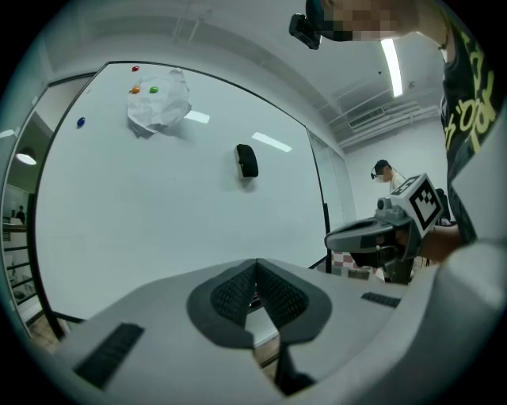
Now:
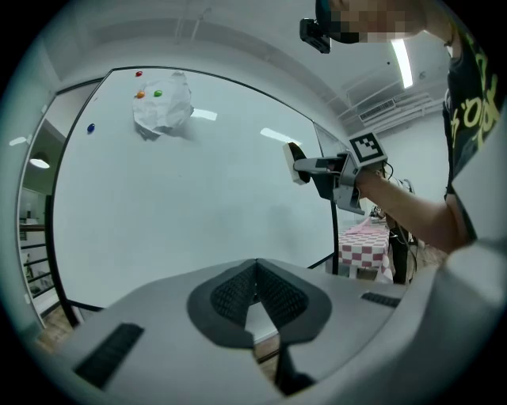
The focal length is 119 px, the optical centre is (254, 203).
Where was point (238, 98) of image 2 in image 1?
[234, 101]
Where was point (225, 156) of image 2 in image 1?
[220, 157]
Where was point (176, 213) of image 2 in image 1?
[168, 216]
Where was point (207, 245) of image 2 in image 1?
[201, 250]
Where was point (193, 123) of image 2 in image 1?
[188, 123]
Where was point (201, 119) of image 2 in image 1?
[194, 121]
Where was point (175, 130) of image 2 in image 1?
[170, 129]
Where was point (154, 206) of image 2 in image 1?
[145, 208]
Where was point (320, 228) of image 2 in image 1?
[312, 231]
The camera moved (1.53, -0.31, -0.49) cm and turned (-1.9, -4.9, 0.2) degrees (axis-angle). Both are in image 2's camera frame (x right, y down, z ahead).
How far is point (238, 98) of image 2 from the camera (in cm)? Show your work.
Same point in image 1: (234, 101)
Lens distortion: too large to triangulate
Depth ≈ 39.4 cm
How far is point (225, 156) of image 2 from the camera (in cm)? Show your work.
Same point in image 1: (220, 157)
Lens distortion: small
Corrected for the turn = (220, 157) rotated by (1.9, 4.9, -0.2) degrees = (230, 154)
Disparity in x = 230 - 225 = 5 px, too small to triangulate
Depth ≈ 34.4 cm
